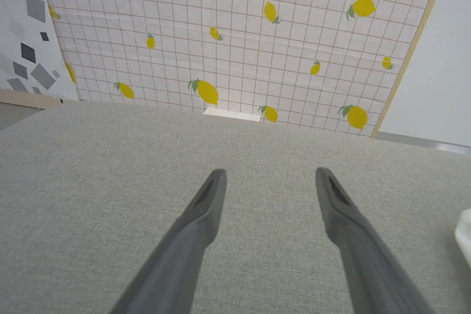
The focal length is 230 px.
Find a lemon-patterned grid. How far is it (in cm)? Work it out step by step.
Position in the image: (302, 59)
Edge pixels: (72, 68), (400, 68)
Apparent span = 400 - 72 = 328 px
Real span ≈ 125.3 cm
Depth = focal length · real span / apparent span = 230 · 125.3 / 328 = 87.9 cm
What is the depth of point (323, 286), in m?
0.183
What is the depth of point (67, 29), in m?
0.821
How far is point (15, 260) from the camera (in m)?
0.171
